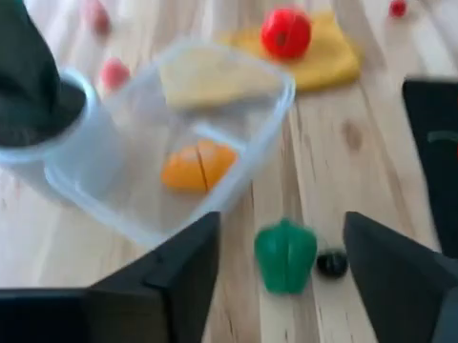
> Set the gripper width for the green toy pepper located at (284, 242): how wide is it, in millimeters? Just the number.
46
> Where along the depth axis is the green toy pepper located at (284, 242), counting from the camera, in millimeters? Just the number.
233
